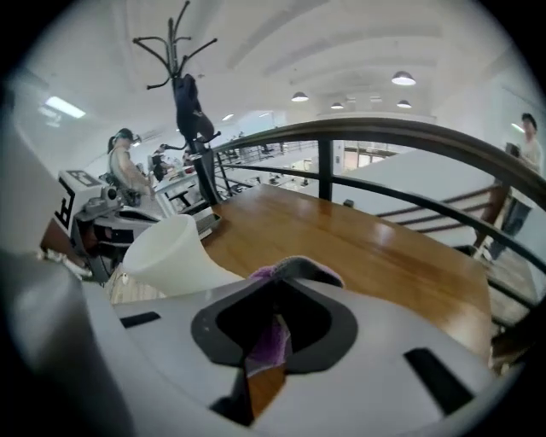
<question>The point at (385,173) and the point at (230,201): which is further from the camera?</question>
<answer>The point at (385,173).</answer>
<question>So how far away from us is the point at (283,256) in this picture in cm? A rough figure will do.</question>
<answer>29 cm.</answer>
<question>At what distance from the camera does the point at (225,238) appear in cm? A rough figure will do.</question>
<answer>38 cm.</answer>
<question>Find the depth of the point at (194,177). Report lengths in cm. A rough figure will do.</question>
<answer>170 cm.</answer>
